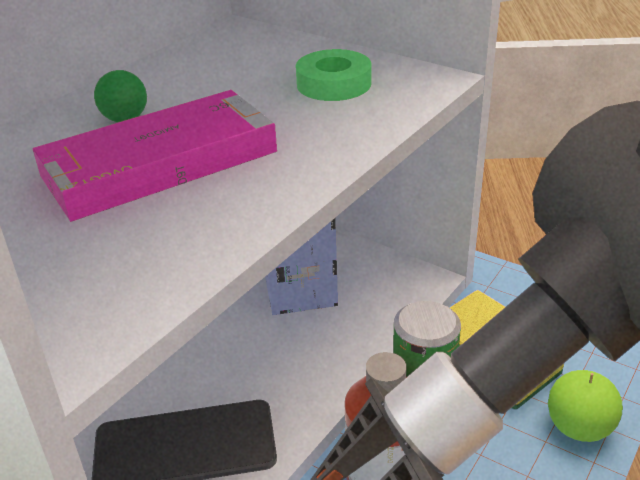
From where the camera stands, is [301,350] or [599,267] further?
[301,350]

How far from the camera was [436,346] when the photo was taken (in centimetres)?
60.4

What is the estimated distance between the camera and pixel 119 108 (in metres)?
0.636

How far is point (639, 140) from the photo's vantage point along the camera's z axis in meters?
0.413

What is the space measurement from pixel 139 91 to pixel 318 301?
28.7 cm

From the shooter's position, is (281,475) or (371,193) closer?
(281,475)

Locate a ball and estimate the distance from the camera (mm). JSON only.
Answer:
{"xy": [120, 95], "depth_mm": 632}

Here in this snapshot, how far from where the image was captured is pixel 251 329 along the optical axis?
0.792 m

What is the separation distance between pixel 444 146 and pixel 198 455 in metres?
0.371

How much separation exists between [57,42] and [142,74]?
0.084m

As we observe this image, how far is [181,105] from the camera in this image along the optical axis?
0.626 m

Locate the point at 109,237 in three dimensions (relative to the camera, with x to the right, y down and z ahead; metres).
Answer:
(-0.141, -0.002, 0.529)

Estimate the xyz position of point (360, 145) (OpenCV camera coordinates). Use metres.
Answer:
(0.032, -0.074, 0.615)

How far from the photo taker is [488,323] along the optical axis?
1.442 feet

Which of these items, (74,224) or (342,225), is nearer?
(74,224)

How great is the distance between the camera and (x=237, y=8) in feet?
2.773

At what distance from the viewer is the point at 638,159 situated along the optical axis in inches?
15.95

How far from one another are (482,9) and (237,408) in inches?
16.06
